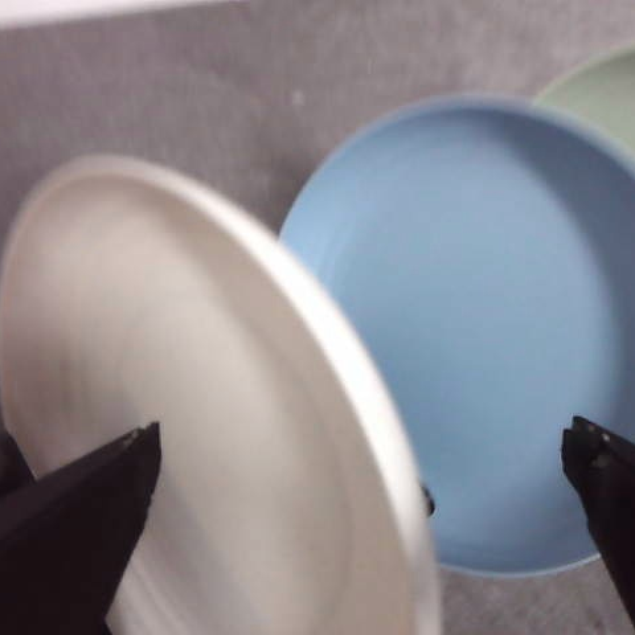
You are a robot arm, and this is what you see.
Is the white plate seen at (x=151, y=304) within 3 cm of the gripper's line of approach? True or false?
False
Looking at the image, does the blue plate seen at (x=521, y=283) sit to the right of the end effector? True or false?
True
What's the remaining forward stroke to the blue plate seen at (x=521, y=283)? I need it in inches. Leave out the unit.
5.1
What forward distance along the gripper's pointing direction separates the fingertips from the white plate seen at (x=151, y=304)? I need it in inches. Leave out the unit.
3.0
